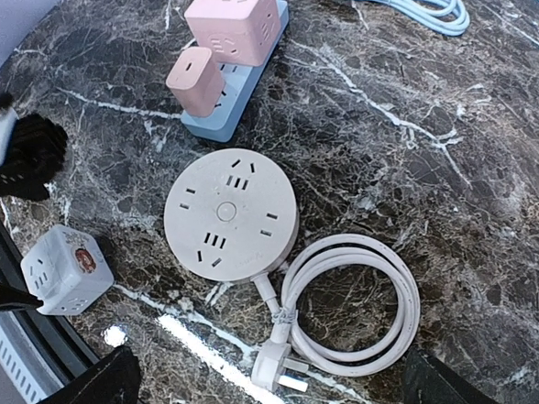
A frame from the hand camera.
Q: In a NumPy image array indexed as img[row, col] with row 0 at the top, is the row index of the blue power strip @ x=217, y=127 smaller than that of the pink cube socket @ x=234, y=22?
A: No.
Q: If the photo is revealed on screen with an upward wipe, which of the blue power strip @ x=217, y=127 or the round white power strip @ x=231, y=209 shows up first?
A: The round white power strip.
